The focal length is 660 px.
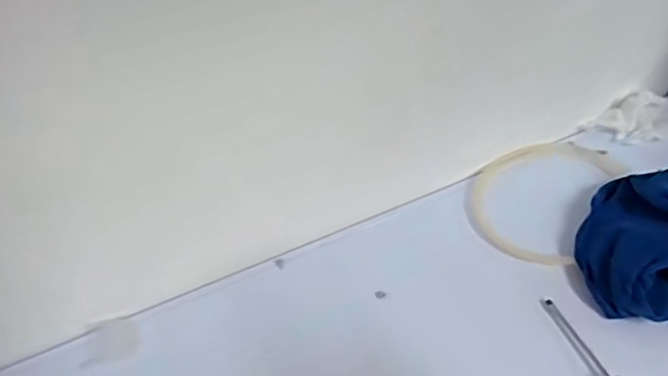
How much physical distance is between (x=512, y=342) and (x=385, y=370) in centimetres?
13.4

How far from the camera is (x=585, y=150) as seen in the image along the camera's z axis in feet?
2.72

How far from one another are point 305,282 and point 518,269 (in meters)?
0.24

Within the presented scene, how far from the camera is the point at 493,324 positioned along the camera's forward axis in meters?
0.68

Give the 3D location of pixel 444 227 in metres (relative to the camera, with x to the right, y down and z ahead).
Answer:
(0.129, 0.046, 0.757)

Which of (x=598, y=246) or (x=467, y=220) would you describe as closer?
(x=598, y=246)

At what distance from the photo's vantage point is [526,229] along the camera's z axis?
2.471 feet

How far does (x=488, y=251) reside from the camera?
2.428 ft

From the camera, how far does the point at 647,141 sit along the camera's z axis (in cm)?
82.7

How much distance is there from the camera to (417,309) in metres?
0.69

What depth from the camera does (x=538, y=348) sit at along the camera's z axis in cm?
66.4

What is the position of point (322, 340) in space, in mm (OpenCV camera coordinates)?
(-10, 155, 682)

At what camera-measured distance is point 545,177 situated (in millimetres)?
798

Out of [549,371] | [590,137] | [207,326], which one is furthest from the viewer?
[590,137]

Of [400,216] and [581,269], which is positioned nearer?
[581,269]

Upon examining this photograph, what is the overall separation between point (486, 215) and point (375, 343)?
0.21 metres

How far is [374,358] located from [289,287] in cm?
13.1

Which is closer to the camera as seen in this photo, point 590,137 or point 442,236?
point 442,236

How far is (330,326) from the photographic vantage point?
692 millimetres

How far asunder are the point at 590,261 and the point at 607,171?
0.554 ft

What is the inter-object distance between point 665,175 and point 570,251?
0.14 metres

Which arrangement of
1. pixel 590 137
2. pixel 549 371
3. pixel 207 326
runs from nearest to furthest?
pixel 549 371 < pixel 207 326 < pixel 590 137

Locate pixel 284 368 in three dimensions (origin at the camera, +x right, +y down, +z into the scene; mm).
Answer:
(-47, 178, 668)
